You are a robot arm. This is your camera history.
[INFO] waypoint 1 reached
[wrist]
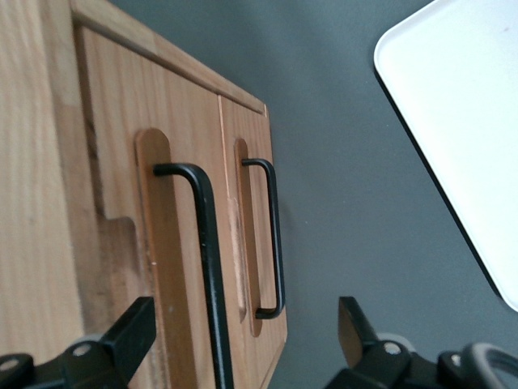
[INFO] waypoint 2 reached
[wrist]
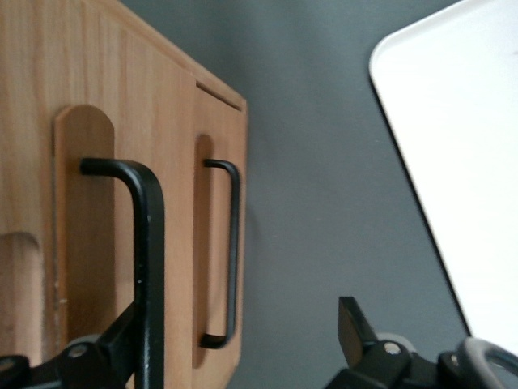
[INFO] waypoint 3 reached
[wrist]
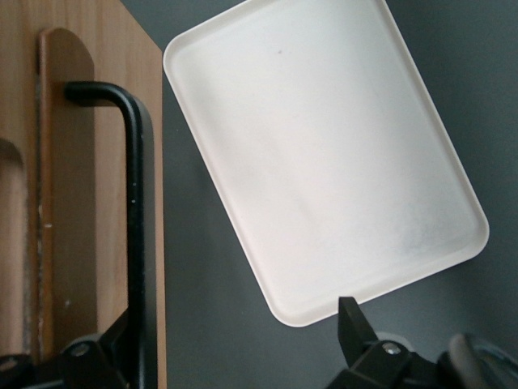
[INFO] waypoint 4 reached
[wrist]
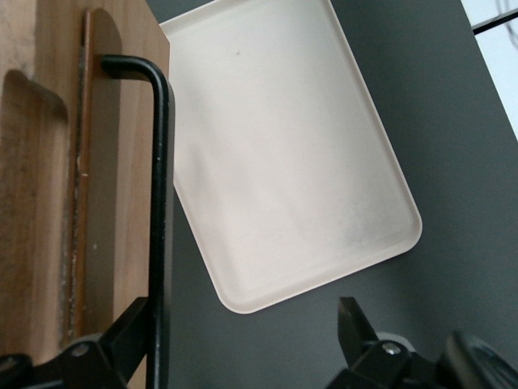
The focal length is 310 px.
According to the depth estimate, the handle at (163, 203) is 14.0 cm from the camera.
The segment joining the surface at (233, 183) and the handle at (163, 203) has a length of 26.5 cm.
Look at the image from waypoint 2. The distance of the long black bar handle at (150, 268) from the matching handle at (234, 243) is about 14.9 cm.
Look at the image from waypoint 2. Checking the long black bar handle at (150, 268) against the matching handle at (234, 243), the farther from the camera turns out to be the matching handle.
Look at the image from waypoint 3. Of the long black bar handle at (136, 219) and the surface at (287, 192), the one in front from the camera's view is the long black bar handle at (136, 219).
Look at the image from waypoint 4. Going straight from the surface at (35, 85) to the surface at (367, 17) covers 40.9 cm.
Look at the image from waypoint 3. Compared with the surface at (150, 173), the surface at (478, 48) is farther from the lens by 23.9 cm.
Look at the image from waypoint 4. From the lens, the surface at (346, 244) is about 40.1 cm away.
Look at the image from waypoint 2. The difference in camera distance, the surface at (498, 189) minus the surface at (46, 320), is 20.8 cm.
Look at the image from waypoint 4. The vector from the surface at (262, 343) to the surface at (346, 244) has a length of 16.8 cm.
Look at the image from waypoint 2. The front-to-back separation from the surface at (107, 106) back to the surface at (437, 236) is 19.5 cm.
